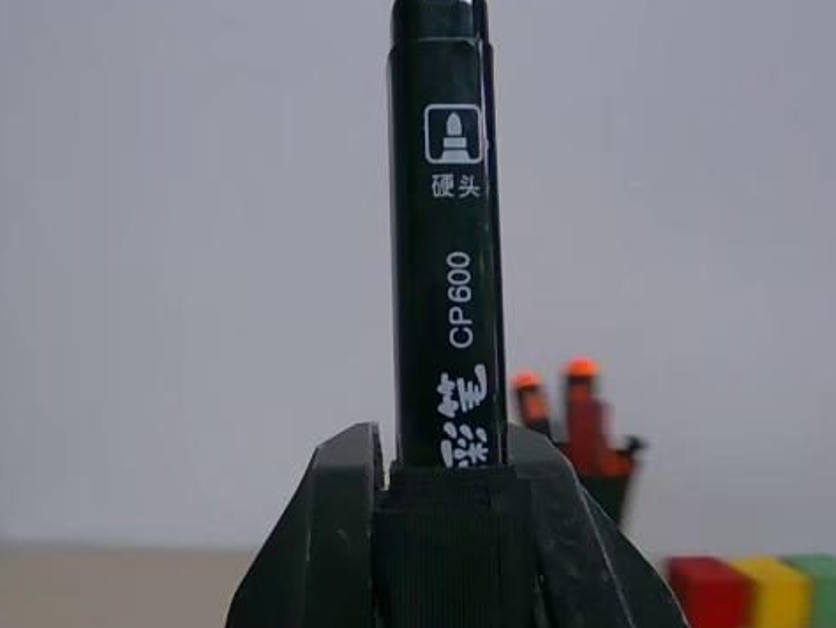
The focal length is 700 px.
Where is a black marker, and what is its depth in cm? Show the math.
Position in the image: (441, 87)
Endpoints: (391, 211), (495, 208)
Apparent size = √((495 − 391)² + (211 − 208)²) = 104 px
True size ≈ 1.2 cm
Depth = focal length × true size / apparent size = 700 × 1.2 / 104 = 8.1 cm
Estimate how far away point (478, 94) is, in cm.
8.4
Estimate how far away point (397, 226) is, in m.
0.084
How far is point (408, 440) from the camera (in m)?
0.080
